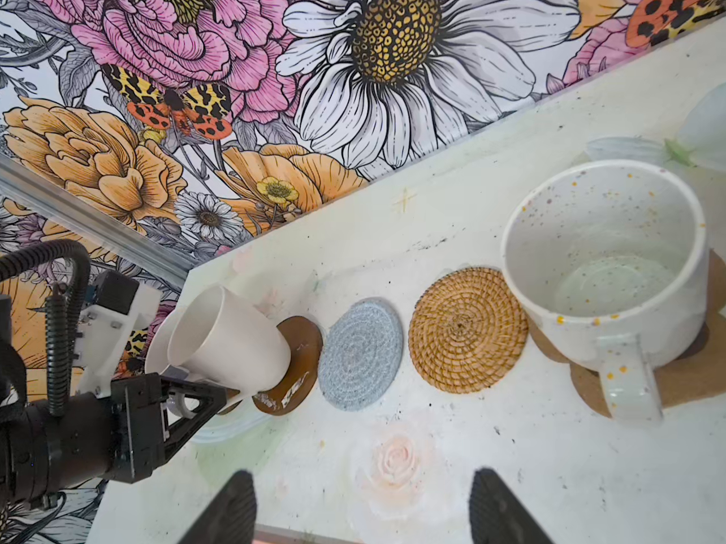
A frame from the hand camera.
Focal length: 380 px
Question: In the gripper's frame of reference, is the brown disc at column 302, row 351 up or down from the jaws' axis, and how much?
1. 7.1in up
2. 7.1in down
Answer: 2

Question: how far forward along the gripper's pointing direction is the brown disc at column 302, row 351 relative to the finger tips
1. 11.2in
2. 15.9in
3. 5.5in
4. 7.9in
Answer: 1

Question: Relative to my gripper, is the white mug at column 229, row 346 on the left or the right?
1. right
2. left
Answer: 2

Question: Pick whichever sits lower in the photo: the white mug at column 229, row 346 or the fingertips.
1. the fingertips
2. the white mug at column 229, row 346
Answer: 1

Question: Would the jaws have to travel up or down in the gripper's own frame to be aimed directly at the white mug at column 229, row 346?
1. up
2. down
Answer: 2

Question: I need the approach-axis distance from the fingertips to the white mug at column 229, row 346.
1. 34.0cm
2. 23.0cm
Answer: 2

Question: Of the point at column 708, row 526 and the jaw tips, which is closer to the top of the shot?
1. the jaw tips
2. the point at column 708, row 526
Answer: 1

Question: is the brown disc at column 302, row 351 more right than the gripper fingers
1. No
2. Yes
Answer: 1

